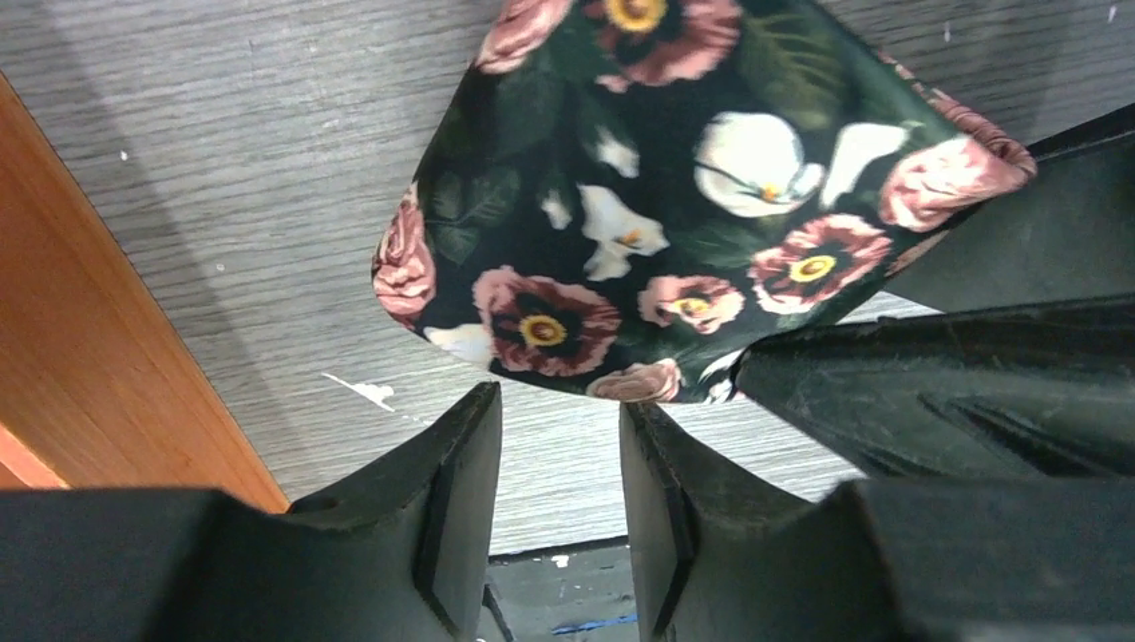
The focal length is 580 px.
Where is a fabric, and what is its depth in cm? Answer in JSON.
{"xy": [695, 167], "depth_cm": 7.4}
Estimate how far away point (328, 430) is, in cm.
17.8
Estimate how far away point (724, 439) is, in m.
0.198
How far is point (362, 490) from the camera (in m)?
0.076
